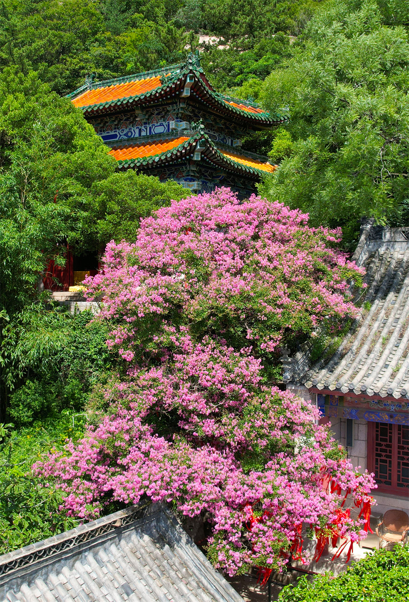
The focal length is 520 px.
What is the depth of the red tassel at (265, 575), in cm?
748.4
